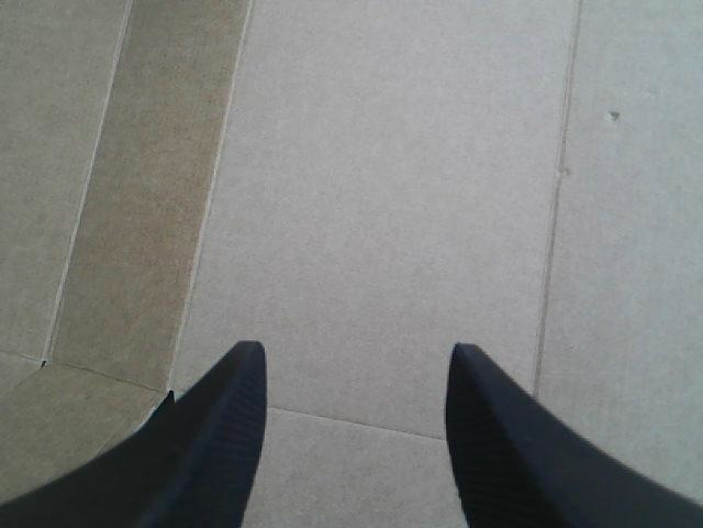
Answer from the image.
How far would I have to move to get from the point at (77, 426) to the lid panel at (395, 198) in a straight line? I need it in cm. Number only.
20.5
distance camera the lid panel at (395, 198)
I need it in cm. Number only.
30.4
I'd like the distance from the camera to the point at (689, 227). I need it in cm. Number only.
27.7
